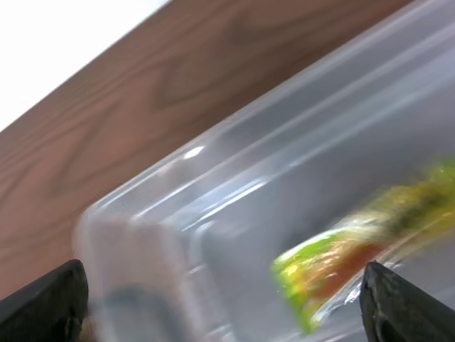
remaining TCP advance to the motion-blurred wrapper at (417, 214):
108mm.
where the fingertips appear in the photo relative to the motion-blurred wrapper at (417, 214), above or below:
Below.
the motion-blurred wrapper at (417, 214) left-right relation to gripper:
Right.
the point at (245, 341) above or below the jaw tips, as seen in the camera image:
Below.
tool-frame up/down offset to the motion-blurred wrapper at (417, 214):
42mm down.
